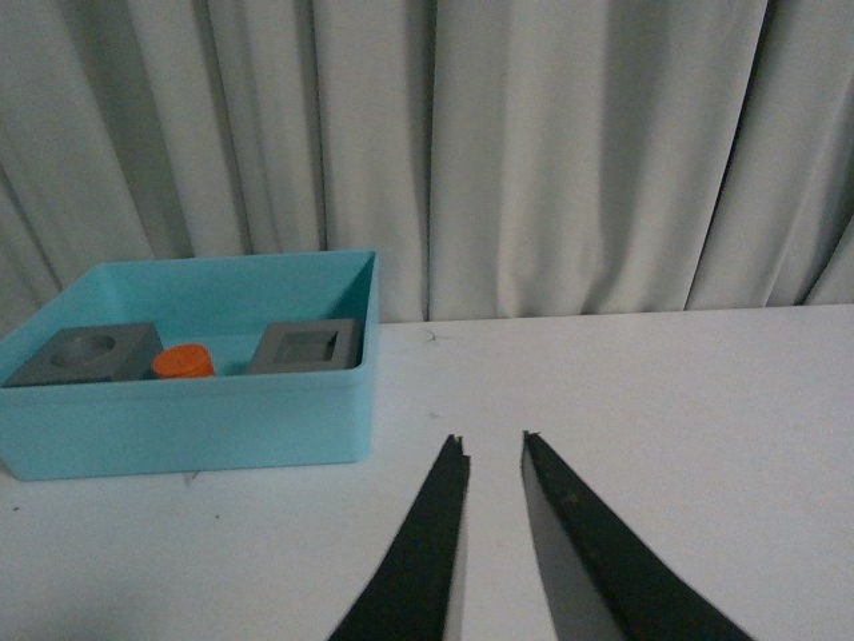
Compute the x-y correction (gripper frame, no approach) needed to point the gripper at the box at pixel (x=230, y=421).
left by 163 mm and down by 202 mm
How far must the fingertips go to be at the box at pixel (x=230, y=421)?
about 358 mm
